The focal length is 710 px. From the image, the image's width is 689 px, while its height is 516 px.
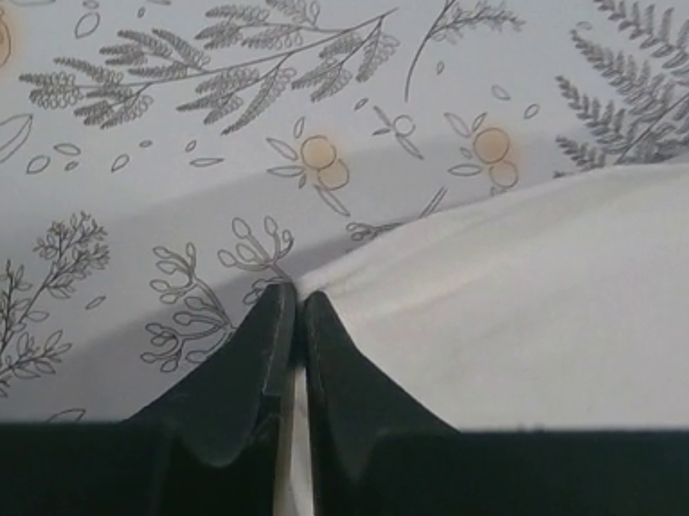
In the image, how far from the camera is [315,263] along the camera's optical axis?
0.676 feet

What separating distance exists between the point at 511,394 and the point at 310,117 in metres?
0.103

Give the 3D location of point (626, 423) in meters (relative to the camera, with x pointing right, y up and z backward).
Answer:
(0.089, -0.052, -0.230)

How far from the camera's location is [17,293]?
7.10 inches

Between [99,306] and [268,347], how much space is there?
0.096 m

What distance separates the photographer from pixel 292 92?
20.8 cm

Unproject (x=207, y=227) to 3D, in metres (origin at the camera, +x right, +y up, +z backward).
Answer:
(-0.039, 0.009, -0.197)

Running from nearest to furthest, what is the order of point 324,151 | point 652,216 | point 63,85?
point 63,85 → point 324,151 → point 652,216

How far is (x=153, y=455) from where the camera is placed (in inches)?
1.30

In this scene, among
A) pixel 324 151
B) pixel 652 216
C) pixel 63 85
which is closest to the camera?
pixel 63 85

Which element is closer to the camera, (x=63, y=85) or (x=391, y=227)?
(x=63, y=85)

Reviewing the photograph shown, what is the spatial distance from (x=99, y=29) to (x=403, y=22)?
0.305ft

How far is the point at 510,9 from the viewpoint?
0.764 ft

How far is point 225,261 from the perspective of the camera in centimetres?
19.8

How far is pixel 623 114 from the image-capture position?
243 millimetres

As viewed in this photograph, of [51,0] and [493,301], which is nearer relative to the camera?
[51,0]

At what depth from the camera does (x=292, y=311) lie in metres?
0.130

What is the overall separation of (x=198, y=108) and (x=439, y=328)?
0.095 m

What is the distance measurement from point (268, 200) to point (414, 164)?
0.047 m

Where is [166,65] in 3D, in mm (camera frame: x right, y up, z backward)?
(-51, 55, -196)

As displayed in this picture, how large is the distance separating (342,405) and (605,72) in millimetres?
197

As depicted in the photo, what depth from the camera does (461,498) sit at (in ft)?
0.106
